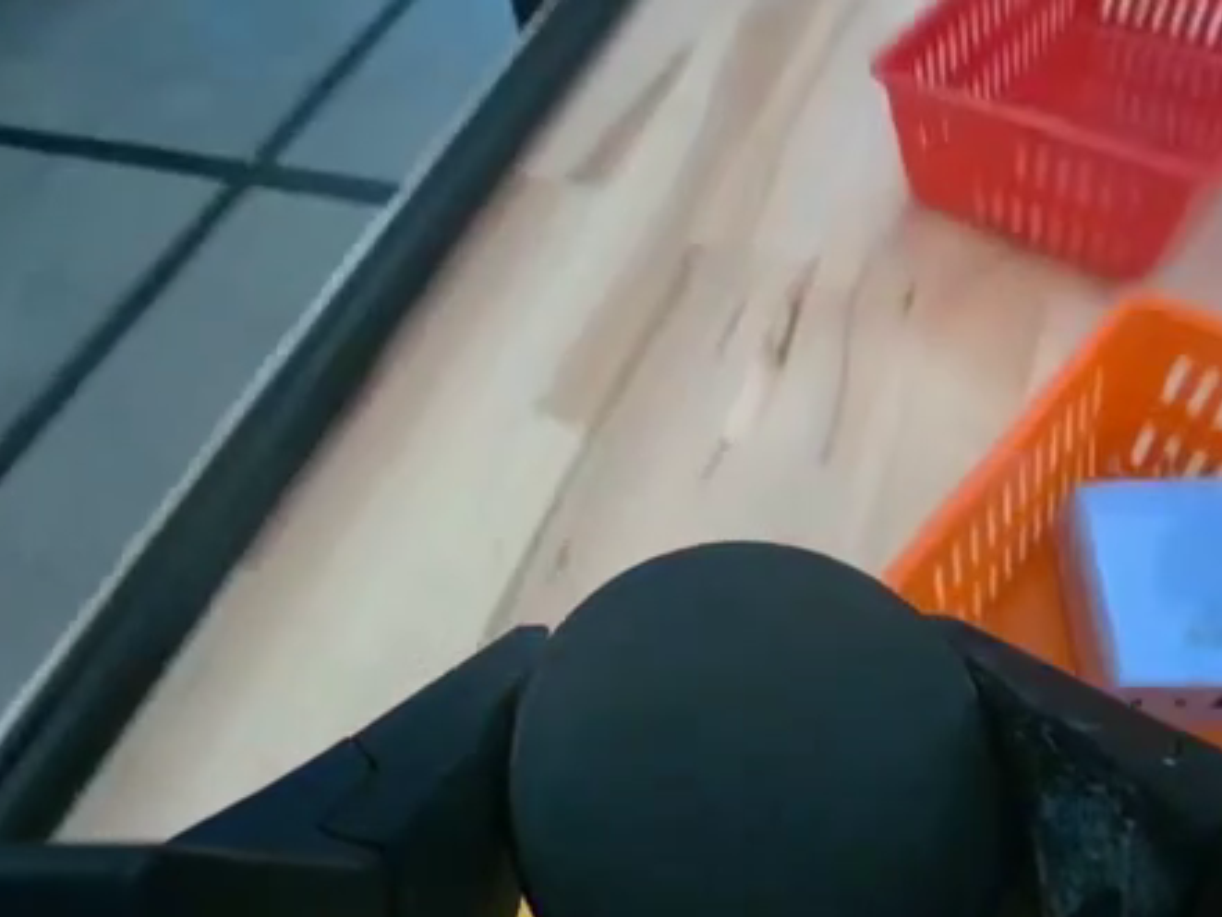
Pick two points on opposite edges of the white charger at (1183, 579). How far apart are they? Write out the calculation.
Physical size ≈ 5.9 cm
Edges: (1164, 480), (1212, 722)
Apparent size = √((1212 - 1164)² + (722 - 480)²) = 247 px
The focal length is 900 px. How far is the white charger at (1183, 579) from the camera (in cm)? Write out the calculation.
Depth = focal length × physical size / apparent size = 900 × 5.9 / 247 = 21.5 cm
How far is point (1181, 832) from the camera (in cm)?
6.0
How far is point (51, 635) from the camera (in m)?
1.445
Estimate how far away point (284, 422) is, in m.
0.313
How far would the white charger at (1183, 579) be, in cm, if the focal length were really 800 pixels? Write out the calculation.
Depth = focal length × physical size / apparent size = 800 × 5.9 / 247 = 19.1 cm
